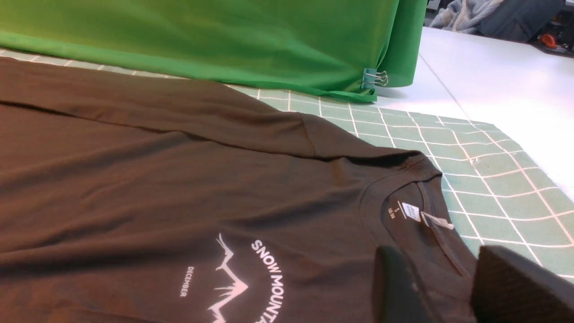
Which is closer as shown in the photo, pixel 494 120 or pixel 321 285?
pixel 321 285

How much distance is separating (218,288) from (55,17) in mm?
551

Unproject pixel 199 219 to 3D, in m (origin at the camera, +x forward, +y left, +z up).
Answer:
(0.350, 0.082, -0.043)

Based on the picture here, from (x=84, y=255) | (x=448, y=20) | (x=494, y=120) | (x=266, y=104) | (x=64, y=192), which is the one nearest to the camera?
(x=84, y=255)

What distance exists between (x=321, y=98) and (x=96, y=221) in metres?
0.39

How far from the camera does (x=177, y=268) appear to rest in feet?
0.98

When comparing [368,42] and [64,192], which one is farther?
[368,42]

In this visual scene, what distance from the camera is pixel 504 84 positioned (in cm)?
79.4

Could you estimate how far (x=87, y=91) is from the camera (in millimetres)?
531

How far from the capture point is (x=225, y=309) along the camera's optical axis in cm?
27.6

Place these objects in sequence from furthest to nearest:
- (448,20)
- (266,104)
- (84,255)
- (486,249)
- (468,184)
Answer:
(448,20) → (266,104) → (468,184) → (84,255) → (486,249)

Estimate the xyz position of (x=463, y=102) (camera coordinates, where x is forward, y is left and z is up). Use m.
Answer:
(0.682, -0.280, 0.112)

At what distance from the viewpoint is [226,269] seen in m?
0.31

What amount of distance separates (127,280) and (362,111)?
0.42 metres

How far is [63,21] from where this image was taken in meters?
0.62

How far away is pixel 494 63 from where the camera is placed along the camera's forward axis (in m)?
0.91

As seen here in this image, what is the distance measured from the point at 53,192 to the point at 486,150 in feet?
1.63

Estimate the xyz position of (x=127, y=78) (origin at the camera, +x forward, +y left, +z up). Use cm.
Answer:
(57.7, 23.7, 12.8)

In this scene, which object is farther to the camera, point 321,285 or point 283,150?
point 283,150

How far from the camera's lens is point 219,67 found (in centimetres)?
65.7

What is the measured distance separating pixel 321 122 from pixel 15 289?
359 millimetres

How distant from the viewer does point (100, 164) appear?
0.40m

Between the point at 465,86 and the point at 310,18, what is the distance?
328 millimetres
